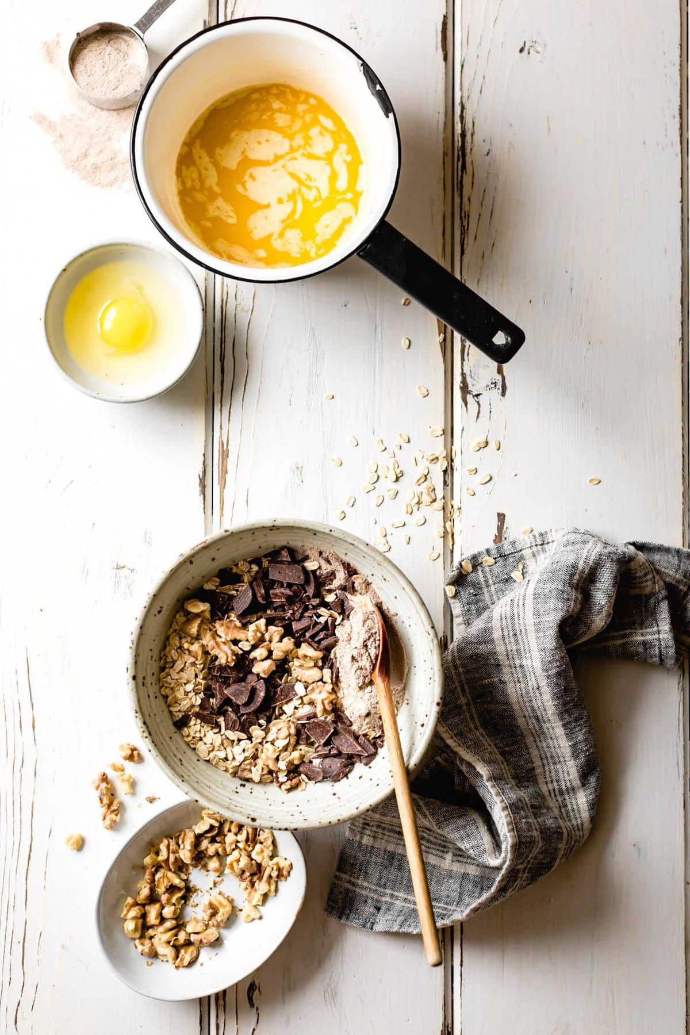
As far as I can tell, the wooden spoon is 901 mm from the camera.
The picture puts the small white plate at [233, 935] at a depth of 1007 mm.
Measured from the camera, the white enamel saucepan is 990 mm away.
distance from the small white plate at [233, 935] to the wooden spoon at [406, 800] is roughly 201 mm
